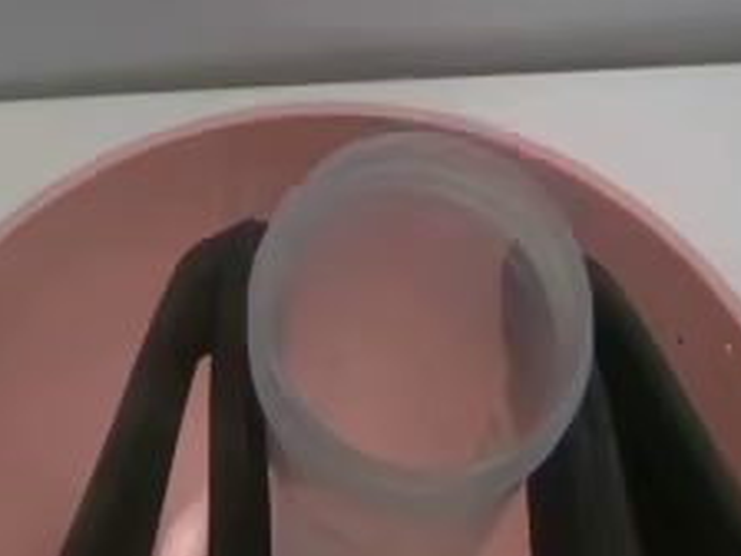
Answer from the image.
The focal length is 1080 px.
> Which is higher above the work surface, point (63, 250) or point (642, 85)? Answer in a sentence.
It's point (63, 250).
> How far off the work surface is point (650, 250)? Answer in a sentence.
It's 2.8 inches up.
